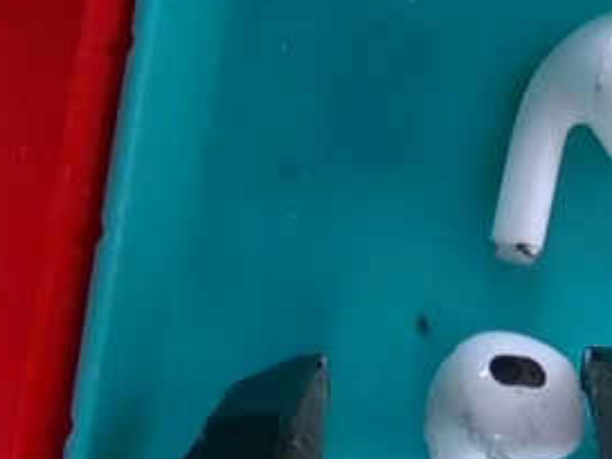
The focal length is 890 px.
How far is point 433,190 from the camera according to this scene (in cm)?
12.4

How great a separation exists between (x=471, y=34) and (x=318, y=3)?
0.022m

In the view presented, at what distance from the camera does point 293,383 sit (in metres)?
0.088

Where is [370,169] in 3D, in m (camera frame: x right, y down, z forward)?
(0.009, -0.008, 0.125)

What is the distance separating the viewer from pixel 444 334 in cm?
12.1

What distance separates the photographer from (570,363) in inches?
4.37

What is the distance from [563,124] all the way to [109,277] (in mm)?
64

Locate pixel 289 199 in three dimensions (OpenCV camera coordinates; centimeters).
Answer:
(-0.2, -0.4, 12.5)

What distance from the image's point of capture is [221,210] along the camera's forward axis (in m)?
0.124

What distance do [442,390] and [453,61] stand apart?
0.047 m

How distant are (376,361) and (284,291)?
0.016 m

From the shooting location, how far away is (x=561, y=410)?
0.347 feet

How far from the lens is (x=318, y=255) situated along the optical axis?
123 mm

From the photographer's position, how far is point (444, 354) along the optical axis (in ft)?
0.396

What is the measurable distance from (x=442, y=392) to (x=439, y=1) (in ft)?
0.185

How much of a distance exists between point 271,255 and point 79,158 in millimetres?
42

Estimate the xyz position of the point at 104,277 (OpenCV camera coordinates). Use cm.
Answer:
(-1.8, 0.5, 8.5)

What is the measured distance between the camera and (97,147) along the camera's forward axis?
86 millimetres
